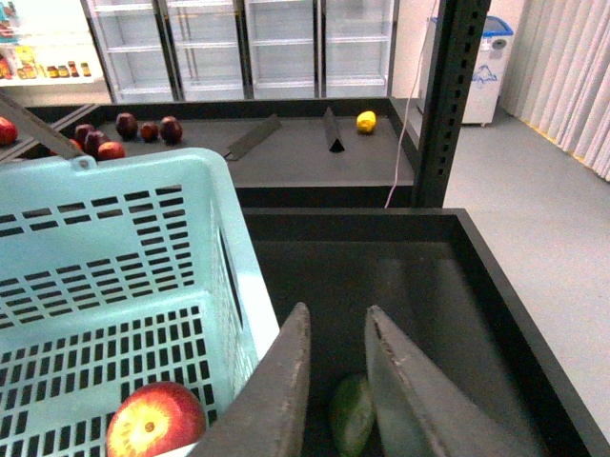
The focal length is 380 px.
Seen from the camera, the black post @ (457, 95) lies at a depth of 0.695m.
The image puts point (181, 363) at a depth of 0.419m.
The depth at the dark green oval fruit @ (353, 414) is 0.457m.
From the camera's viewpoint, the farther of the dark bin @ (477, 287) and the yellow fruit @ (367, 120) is the yellow fruit.
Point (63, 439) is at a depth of 0.361m.
